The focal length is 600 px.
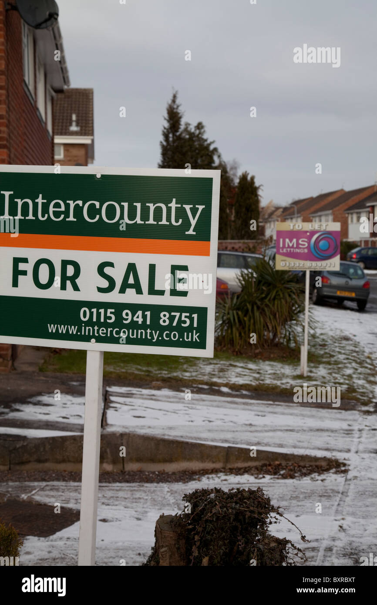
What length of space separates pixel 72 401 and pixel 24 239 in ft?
16.4

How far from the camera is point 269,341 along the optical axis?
12.0 metres

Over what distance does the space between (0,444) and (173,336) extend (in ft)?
12.2

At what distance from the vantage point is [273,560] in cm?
277

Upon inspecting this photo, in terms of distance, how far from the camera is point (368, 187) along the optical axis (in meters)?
72.6

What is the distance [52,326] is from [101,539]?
2213 millimetres

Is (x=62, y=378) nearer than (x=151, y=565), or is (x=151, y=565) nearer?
(x=151, y=565)

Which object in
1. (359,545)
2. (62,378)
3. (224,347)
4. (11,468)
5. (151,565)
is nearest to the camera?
(151,565)

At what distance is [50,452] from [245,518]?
319 centimetres

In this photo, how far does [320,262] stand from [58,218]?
8.43 meters

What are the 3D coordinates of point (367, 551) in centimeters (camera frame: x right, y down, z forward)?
(122, 170, 407)

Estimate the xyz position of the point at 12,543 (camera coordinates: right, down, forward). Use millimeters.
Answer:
(-894, 1229, 3041)

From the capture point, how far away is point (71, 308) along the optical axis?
253cm

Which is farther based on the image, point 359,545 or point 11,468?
point 11,468

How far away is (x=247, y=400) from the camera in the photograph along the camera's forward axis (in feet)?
27.8

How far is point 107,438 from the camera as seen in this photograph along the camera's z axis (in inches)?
231

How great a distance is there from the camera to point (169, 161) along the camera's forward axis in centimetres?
5138

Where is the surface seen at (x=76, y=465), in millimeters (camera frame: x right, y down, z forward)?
(-1062, 1549, 5660)

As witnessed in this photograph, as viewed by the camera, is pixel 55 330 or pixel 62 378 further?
pixel 62 378

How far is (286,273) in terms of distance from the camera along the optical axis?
12070 mm

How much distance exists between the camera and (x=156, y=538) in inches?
120

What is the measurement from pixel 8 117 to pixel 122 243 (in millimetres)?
6966

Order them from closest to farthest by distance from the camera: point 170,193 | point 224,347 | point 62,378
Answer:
1. point 170,193
2. point 62,378
3. point 224,347
